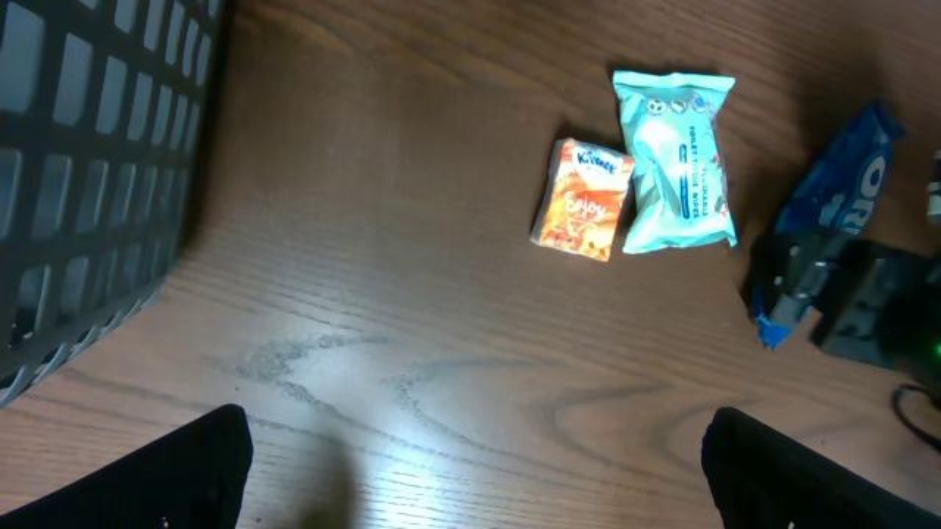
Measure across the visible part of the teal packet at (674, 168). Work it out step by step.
Physical size ≈ 11.7 cm
Opposite edges: (674, 73), (675, 245)
Size in the image = √((675 - 674)² + (245 - 73)²) = 172 px
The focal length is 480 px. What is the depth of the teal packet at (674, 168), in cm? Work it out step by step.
Distance from the camera = focal length · physical size / size in the image = 480 · 11.7 / 172 = 32.7 cm
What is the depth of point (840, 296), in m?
0.270
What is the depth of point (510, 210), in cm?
33.7
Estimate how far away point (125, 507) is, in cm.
6.5
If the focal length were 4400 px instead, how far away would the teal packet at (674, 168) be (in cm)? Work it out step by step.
Distance from the camera = focal length · physical size / size in the image = 4400 · 11.7 / 172 = 299.3 cm
